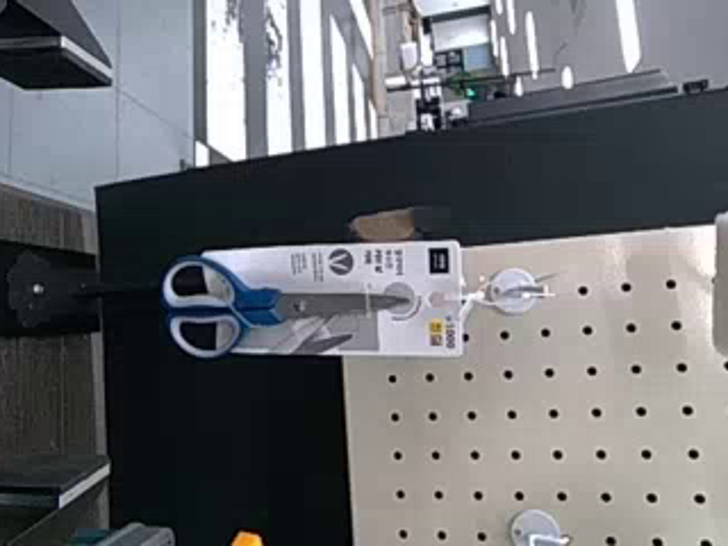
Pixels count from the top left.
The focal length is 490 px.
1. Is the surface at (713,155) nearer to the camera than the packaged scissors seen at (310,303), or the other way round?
the packaged scissors seen at (310,303)
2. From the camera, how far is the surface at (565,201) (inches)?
16.1in
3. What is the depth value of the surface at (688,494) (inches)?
13.7in
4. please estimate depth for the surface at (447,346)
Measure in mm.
306mm
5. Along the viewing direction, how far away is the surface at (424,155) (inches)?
17.1in
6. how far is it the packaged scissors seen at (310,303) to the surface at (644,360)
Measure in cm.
24.3cm
